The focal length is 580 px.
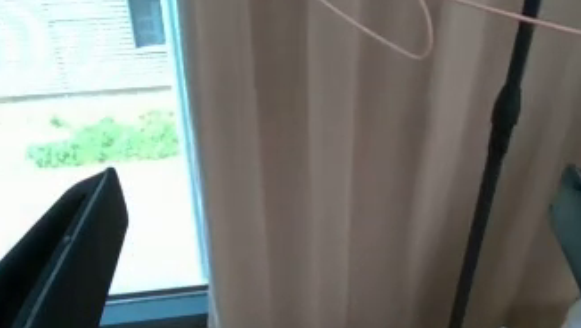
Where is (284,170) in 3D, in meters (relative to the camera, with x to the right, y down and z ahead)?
(-0.011, 0.012, 1.074)

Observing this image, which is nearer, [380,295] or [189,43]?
[189,43]

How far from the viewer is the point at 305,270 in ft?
3.90

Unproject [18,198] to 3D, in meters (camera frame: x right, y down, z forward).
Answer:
(-0.605, 0.078, 1.307)

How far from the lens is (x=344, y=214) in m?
1.17

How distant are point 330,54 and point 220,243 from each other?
0.41 metres

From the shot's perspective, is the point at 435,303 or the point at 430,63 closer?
the point at 430,63

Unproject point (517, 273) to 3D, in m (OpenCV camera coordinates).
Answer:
(0.521, 0.252, 1.319)

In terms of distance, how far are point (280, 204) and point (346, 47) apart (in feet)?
1.06

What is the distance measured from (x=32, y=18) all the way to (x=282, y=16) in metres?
0.48

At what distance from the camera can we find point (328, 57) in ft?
3.17

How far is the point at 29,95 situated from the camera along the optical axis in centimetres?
117.2

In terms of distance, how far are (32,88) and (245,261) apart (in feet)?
1.76

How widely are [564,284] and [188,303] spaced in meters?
0.92

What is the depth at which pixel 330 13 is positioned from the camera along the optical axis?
92.6 centimetres

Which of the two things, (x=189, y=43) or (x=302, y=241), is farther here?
(x=302, y=241)

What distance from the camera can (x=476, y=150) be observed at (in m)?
1.12

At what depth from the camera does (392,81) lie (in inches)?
39.88

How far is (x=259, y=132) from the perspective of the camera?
1.04m

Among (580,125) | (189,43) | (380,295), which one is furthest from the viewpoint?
(380,295)

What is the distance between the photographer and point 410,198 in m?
1.14

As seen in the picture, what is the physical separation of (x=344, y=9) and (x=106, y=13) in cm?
45.5

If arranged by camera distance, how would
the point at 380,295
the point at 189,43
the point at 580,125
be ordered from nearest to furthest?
1. the point at 189,43
2. the point at 580,125
3. the point at 380,295
